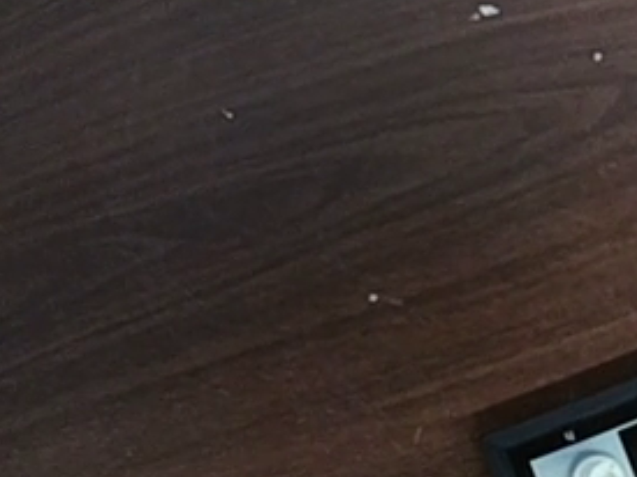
From where the picture was taken, the spot at pixel (621, 408) is about twenty-six centimetres away.
The direct distance between the spot at pixel (119, 186) and the spot at pixel (621, 408) works out to twenty-four centimetres.
The depth at the spot at pixel (538, 72) is thirty-two centimetres.
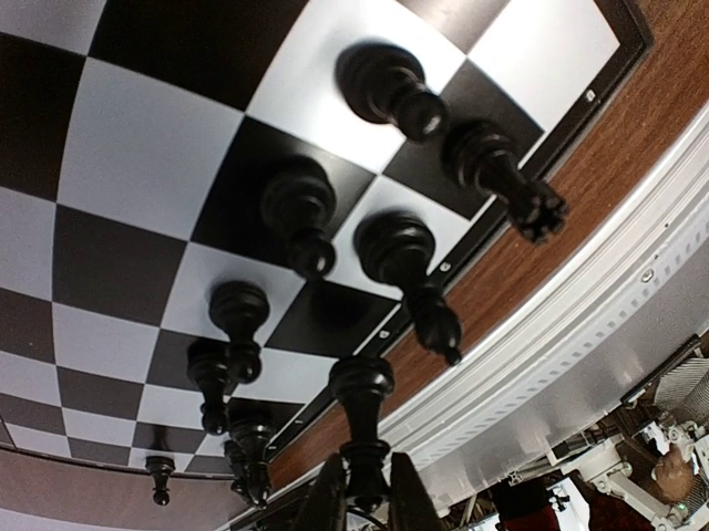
From where the picture was taken, the spot at pixel (538, 399) is about twenty-eight centimetres away.
The direct distance between the spot at pixel (78, 245) and the spot at pixel (248, 106) works out to five centimetres.
The depth at the spot at pixel (269, 320) is ten centimetres.
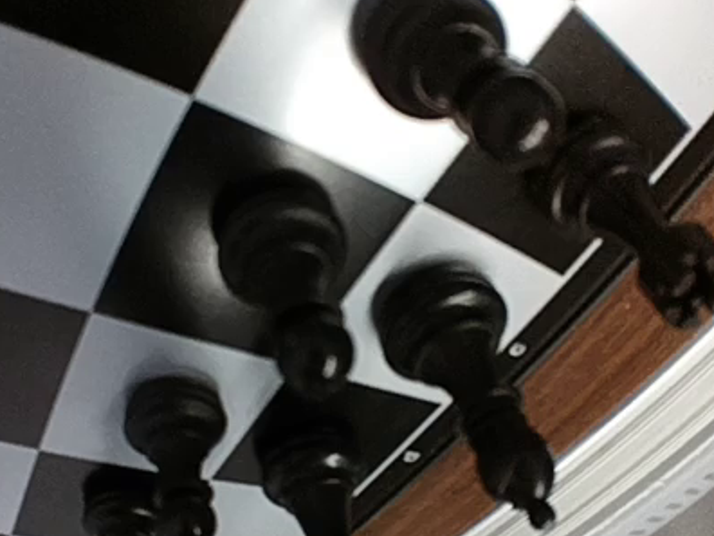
From where the picture was taken, the spot at pixel (242, 271) is about seven centimetres away.
The direct distance between the spot at pixel (213, 293) and the spot at pixel (631, 331) works out to eleven centimetres.
The depth at the spot at pixel (590, 271) is nine centimetres.
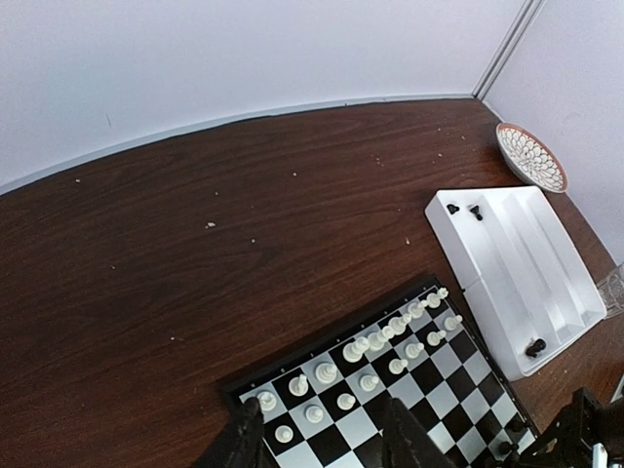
From where the picture was taken, the spot at pixel (117, 310) is about twenty-nine centimetres away.
The direct distance between the spot at pixel (378, 36) and the spot at pixel (421, 80) works out to twenty centimetres.
The depth at the spot at pixel (421, 80) is sixty-five centimetres.
